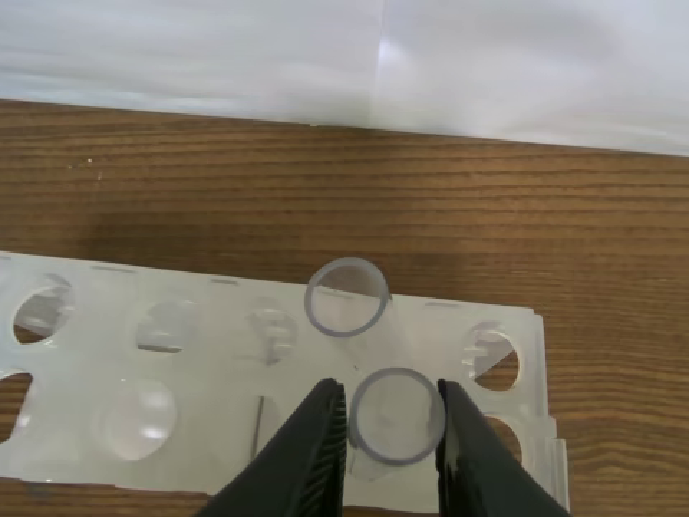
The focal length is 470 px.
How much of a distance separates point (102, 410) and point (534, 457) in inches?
4.27

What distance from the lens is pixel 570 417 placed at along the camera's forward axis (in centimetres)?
20.7

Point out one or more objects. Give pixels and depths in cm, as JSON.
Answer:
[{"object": "upright test tube", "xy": [396, 391], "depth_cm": 8.3}]

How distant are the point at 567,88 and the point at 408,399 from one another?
0.228 m

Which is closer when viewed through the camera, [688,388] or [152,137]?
[688,388]

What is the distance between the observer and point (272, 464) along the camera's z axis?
72mm

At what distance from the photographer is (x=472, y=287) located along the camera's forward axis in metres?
0.235

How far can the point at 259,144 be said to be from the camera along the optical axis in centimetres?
27.3

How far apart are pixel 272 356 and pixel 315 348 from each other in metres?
0.011

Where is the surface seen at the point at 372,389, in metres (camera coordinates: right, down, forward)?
(0.005, 0.024, 0.084)

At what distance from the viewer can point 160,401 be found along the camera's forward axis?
12.4 centimetres

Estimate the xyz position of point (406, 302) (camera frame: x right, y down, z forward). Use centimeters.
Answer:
(1.8, 1.2, 13.1)

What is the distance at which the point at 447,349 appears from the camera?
12.8 centimetres

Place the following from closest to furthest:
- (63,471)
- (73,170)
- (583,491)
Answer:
(63,471) → (583,491) → (73,170)

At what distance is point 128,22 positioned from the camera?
23.3cm

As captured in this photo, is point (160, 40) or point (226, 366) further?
point (160, 40)

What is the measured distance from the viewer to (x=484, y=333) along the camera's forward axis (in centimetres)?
13.0
